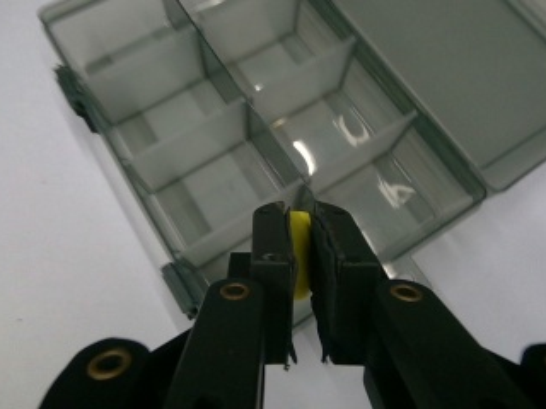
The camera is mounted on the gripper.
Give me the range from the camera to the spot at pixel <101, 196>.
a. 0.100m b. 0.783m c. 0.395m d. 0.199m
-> d
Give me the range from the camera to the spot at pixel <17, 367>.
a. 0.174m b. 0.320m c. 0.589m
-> a
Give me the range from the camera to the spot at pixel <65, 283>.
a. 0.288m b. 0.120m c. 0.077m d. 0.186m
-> d
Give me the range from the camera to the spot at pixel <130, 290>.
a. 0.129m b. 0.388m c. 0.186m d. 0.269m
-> c
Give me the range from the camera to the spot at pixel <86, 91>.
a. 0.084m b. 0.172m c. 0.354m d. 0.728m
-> b
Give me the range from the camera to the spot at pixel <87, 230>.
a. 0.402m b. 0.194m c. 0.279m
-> b
